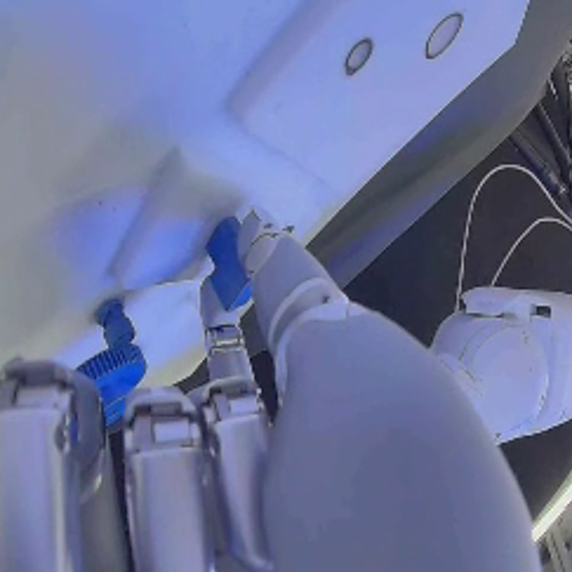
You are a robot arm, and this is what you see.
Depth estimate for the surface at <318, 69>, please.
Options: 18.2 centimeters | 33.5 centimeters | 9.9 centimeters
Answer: 9.9 centimeters
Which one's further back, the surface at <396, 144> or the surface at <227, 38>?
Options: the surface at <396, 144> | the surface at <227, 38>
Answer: the surface at <396, 144>
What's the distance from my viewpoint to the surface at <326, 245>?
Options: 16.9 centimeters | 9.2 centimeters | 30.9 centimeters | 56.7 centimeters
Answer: 30.9 centimeters
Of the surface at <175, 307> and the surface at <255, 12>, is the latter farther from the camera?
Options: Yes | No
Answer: No
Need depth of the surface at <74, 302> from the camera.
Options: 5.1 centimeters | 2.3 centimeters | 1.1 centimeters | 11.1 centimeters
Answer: 11.1 centimeters
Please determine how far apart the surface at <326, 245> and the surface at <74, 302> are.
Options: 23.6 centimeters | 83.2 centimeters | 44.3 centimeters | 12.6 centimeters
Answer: 23.6 centimeters
